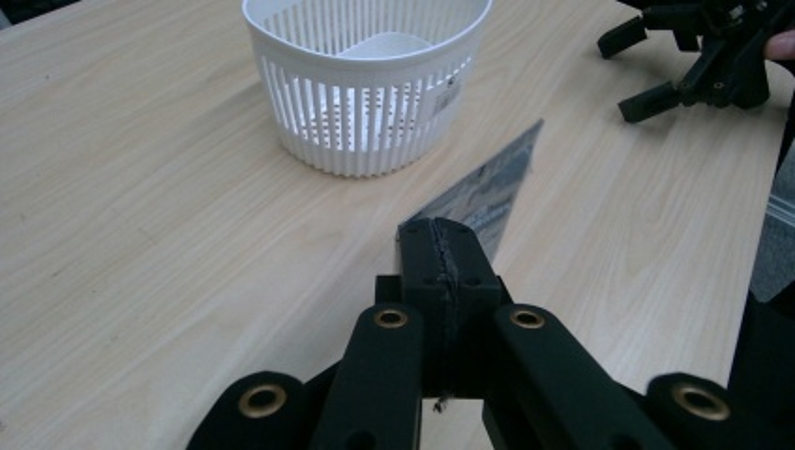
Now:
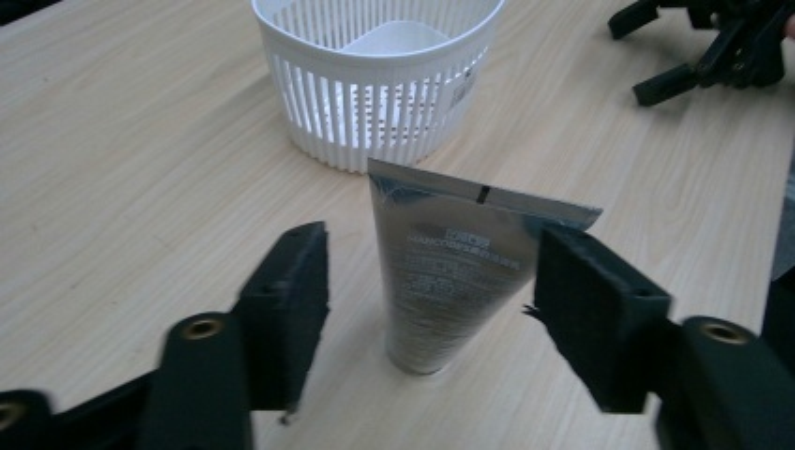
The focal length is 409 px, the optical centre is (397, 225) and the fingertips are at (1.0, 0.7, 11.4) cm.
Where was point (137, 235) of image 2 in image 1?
[122, 227]
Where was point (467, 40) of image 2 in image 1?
[449, 48]
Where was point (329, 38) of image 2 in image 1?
[321, 45]
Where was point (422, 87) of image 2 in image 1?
[403, 91]
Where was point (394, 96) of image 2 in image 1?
[376, 100]
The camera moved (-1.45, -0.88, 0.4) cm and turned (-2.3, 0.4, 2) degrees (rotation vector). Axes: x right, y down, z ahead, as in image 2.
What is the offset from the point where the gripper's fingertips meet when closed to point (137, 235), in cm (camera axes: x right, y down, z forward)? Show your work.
Match in image 1: (122, 227)
Lens distortion: small, but the point shifts too little to triangulate reliably
Depth by eye ≈ 24.8 cm
Right of the camera = (x − centre x) × depth ÷ focal length = (137 − 397) × 24.8 ÷ 409 = -15.8 cm
Down from the camera = (y − centre y) × depth ÷ focal length = (235 − 225) × 24.8 ÷ 409 = 0.6 cm
Offset = (right, down, depth) − fingertips = (-15.8, 0.6, 24.8) − (1.0, 0.7, 11.4) = (-16.8, -0.1, 13.4) cm
Between the fingers? no
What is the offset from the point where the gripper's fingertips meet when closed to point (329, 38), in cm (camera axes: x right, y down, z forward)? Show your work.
Match in image 1: (321, 45)
Lens distortion: small
With the camera's turn undone = (321, 45) rotated by (2.3, -0.4, -2) degrees = (310, 28)
Shift in x = 310 − 329 = -19 px
Pixels from centre = 310 − 397 = -87 px
Depth = (focal length × move right − pixels from centre × move ahead) ÷ shift = (409 × (-1.45) − (-87) × 0.4) ÷ (-19) = (-593.05 − (-34.8)) ÷ (-19) = -558.25 ÷ (-19) = 29.4 cm
Right of the camera ≈ -5.0 cm
Down from the camera ≈ -13.6 cm
Offset = (right, down, depth) − fingertips = (-5.0, -13.6, 29.4) − (1.0, 0.7, 11.4) = (-6.0, -14.3, 18.0) cm
Between the fingers? no
